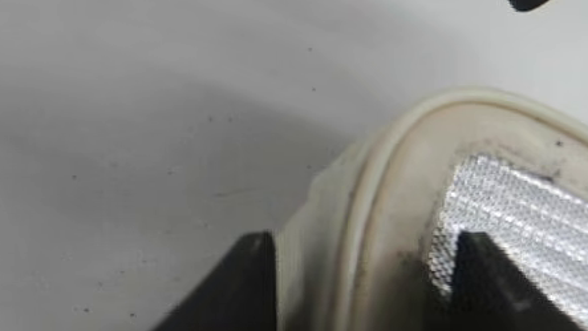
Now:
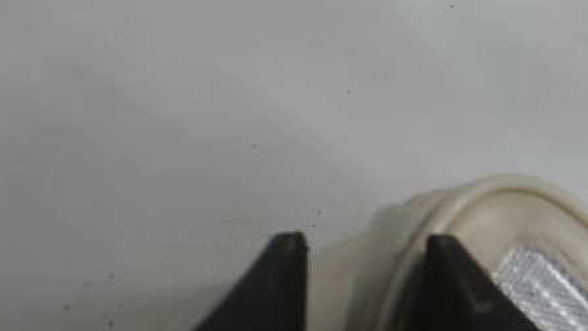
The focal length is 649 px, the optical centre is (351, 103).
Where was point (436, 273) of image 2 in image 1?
on the gripper
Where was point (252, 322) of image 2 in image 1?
on the gripper
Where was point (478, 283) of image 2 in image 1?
on the gripper
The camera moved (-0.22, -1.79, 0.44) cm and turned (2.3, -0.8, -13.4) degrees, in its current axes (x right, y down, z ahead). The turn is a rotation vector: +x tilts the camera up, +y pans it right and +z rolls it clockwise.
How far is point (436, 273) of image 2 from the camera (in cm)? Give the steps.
Match in image 1: it moves with the camera, so can't triangulate
Depth: about 10.3 cm
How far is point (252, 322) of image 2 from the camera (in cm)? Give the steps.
Match in image 1: it moves with the camera, so can't triangulate
Depth: about 8.6 cm
